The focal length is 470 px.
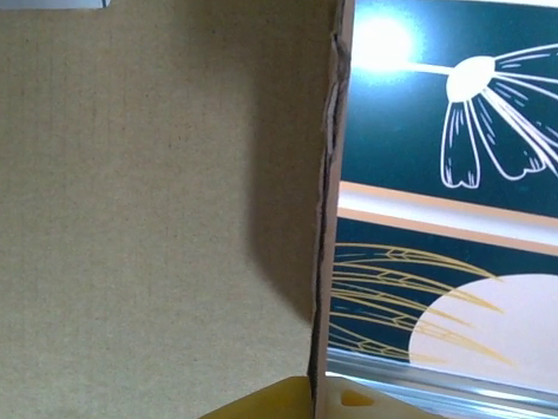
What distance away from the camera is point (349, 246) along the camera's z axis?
1.613 ft

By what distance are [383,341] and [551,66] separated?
1.180ft

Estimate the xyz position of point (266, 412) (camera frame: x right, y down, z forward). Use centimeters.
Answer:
(-0.2, 3.3, 7.4)

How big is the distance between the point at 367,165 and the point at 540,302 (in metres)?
0.25

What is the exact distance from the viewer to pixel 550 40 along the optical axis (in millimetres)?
339

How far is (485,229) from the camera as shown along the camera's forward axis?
0.45 metres

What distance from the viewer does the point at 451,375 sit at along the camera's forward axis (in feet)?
1.89

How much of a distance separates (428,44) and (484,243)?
8.18 inches

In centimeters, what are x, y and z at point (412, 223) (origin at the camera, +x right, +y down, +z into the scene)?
(13.3, 1.4, 45.9)

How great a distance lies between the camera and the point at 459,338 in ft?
1.77

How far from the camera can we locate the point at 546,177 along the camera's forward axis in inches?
15.78

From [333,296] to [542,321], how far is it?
0.771 ft

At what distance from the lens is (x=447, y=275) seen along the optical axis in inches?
19.20

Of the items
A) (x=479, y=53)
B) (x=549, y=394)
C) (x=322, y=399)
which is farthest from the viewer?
(x=549, y=394)

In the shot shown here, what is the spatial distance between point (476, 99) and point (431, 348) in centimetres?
32.1

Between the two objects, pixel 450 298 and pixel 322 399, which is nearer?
pixel 322 399

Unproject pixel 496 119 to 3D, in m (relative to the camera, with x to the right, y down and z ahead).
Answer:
(0.181, -0.075, 0.382)

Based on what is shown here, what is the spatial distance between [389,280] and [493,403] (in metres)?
0.23

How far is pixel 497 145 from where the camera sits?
0.39m

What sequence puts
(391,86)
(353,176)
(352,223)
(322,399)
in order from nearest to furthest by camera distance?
(322,399) → (391,86) → (353,176) → (352,223)

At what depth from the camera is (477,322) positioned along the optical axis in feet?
1.70

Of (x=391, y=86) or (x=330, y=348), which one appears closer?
(x=391, y=86)
